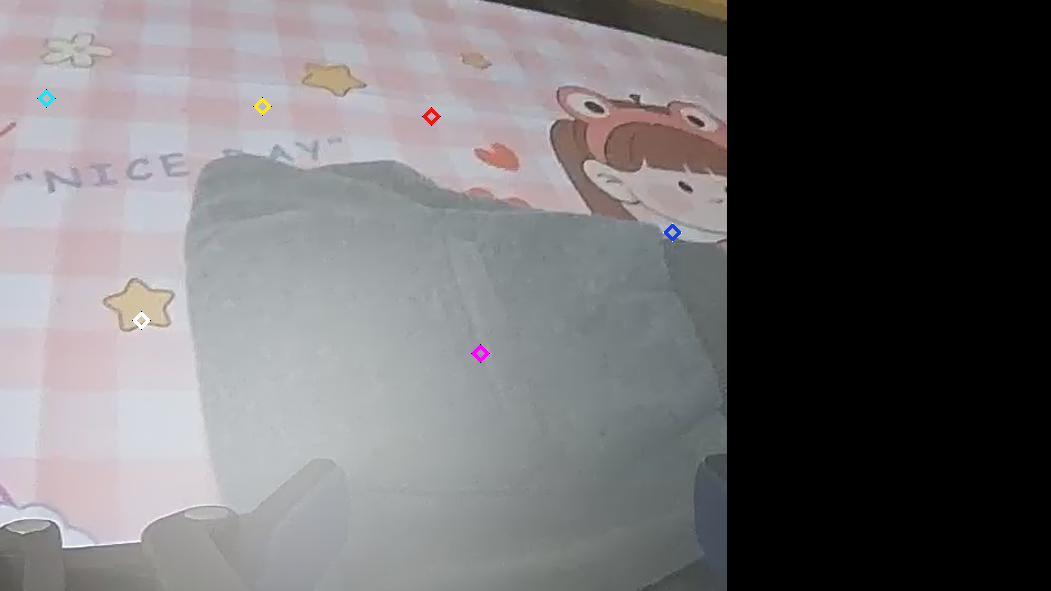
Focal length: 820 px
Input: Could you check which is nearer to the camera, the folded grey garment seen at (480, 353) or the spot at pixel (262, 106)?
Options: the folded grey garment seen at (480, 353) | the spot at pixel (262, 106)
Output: the folded grey garment seen at (480, 353)
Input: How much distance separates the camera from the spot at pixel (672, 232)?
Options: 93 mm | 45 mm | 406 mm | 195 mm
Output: 406 mm
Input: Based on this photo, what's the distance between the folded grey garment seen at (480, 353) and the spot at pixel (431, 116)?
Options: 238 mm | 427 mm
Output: 238 mm
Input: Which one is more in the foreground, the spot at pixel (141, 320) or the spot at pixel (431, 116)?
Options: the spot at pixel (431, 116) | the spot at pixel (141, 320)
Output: the spot at pixel (141, 320)
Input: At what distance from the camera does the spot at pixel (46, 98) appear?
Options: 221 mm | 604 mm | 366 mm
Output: 366 mm
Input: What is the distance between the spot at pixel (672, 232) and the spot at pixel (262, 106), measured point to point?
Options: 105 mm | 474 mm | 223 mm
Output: 223 mm
